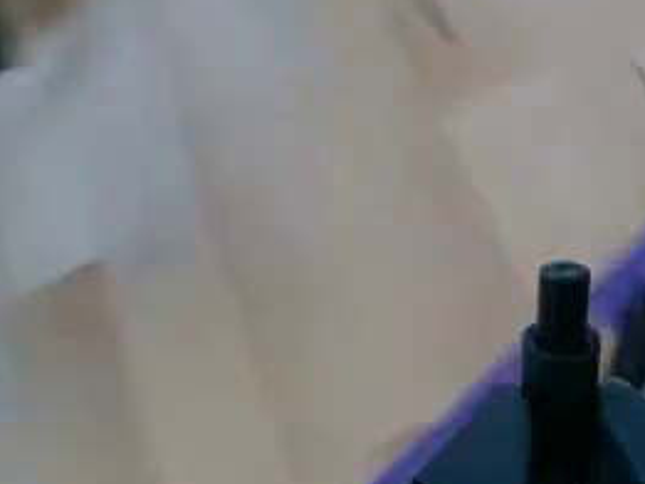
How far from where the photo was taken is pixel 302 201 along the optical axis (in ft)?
1.01

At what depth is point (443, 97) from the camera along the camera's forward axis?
296 millimetres

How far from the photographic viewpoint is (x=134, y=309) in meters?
0.33

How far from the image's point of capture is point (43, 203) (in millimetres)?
366

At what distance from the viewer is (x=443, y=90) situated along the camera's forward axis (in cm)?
29.7

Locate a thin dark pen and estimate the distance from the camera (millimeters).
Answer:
(559, 359), 92 millimeters

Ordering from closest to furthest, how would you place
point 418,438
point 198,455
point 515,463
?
point 515,463 < point 418,438 < point 198,455

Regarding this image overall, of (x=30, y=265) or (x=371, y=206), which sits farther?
(x=30, y=265)

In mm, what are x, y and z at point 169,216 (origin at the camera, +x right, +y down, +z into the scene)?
(-58, -10, 334)

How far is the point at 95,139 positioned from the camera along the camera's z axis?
365 mm

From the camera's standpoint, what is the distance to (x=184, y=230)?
0.33 m

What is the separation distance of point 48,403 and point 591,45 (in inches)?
9.69

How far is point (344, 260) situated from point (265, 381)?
0.05m

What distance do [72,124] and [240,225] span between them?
0.340ft

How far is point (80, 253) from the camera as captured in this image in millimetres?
348

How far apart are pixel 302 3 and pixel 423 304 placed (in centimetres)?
14.2

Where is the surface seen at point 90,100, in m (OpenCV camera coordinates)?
(-0.097, -0.061, 0.374)

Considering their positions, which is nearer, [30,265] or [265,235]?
[265,235]
